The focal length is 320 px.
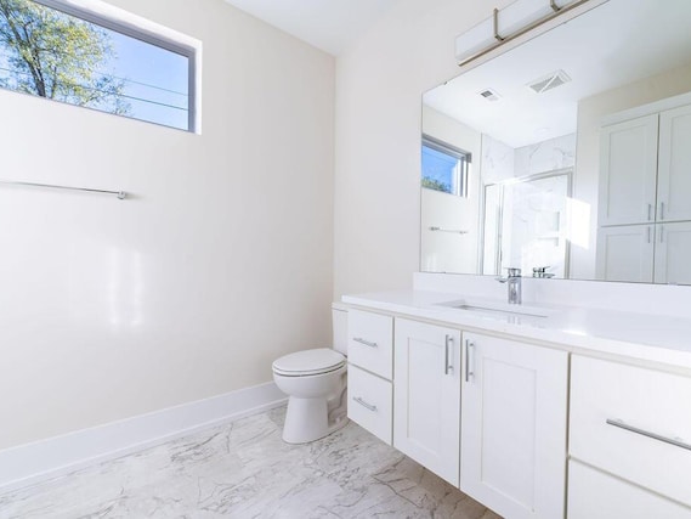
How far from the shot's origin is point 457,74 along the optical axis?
164 centimetres

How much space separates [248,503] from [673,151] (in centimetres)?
201

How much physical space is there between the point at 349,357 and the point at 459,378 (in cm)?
59

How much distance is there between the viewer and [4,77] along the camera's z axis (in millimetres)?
1404

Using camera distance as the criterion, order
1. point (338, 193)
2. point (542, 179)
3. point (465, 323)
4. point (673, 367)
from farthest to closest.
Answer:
point (338, 193) > point (542, 179) > point (465, 323) > point (673, 367)

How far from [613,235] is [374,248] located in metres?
1.23

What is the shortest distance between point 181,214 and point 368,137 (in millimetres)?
1288

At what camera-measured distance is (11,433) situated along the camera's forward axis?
1.35 meters

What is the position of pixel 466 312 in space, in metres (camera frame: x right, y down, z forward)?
(0.40, 0.18, 1.06)

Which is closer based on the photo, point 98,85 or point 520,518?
point 520,518

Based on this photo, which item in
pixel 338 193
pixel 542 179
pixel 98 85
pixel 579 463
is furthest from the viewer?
pixel 338 193

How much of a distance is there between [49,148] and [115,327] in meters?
0.90

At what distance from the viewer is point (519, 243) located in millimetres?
1457

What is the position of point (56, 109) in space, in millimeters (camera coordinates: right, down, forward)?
(-1347, -695, 1437)

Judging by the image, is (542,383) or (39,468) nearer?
(542,383)

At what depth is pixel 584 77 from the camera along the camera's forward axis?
4.08 ft

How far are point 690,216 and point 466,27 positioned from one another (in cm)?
126

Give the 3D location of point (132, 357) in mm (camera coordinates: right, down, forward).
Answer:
(-1128, 521, 1645)

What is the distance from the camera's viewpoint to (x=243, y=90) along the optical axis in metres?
1.99

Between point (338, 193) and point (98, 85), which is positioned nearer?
point (98, 85)

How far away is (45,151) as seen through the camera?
1416 mm

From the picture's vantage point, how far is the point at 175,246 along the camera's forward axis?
1.77 metres

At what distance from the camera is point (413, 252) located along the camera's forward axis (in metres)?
1.86
